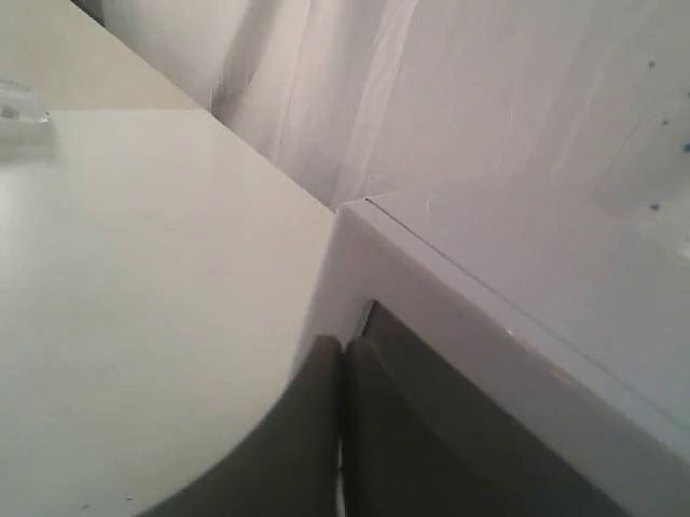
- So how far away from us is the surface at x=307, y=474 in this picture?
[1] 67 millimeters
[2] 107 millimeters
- [1]
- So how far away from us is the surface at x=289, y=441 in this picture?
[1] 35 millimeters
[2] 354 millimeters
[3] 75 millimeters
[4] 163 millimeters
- [3]
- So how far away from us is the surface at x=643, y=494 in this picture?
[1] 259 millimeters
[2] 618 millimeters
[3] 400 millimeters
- [1]
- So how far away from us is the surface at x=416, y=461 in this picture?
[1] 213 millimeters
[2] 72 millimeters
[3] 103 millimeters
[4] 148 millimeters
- [2]
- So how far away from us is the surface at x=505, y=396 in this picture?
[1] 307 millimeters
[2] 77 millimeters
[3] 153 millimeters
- [1]
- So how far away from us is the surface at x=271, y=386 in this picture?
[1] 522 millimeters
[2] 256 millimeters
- [1]
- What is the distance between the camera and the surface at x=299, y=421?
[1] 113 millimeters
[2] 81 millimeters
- [2]
